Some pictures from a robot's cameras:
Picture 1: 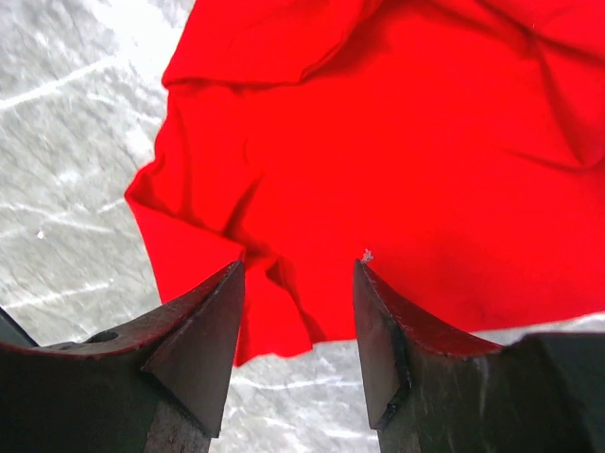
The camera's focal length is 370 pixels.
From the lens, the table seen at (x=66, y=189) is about 234 mm away.
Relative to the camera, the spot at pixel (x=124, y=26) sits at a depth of 201 mm.
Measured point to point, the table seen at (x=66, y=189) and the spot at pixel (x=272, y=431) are 220 mm apart.
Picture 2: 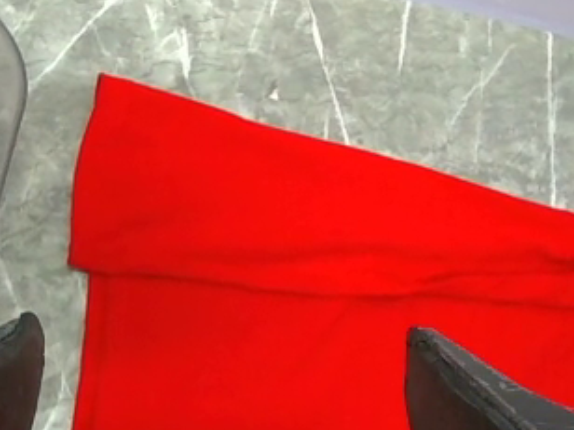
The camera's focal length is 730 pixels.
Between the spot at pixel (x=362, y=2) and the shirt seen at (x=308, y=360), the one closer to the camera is the shirt seen at (x=308, y=360).
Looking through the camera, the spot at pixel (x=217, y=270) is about 394 mm away.
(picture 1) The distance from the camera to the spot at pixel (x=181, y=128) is 208 mm.
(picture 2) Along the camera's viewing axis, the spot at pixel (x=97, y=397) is 344 mm out.
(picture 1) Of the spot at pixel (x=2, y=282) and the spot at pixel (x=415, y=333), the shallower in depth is the spot at pixel (x=415, y=333).
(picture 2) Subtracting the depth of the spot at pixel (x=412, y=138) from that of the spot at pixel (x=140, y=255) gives -131 mm.
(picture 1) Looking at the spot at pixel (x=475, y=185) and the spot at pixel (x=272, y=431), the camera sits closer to the spot at pixel (x=475, y=185).
